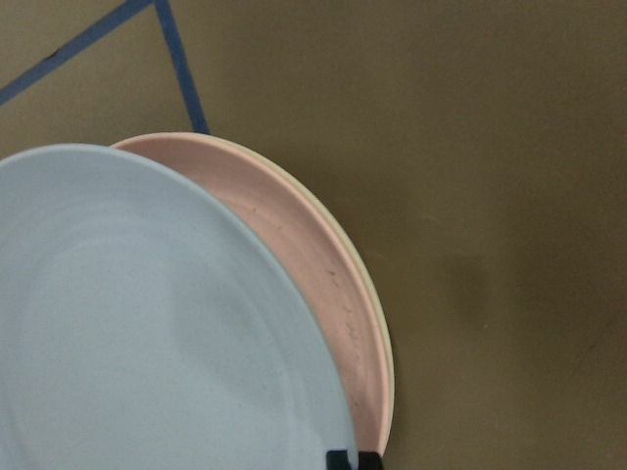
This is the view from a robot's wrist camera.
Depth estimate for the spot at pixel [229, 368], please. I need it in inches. 7.6 inches or so.
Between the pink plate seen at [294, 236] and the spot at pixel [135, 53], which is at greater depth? I think the spot at pixel [135, 53].
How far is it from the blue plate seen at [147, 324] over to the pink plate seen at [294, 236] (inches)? Straight line: 3.0 inches.
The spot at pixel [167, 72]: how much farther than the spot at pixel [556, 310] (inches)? About 2.5 inches.
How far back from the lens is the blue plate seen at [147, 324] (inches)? Close to 7.8 inches.
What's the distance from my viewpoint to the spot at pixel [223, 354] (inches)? Its depth is about 7.6 inches.
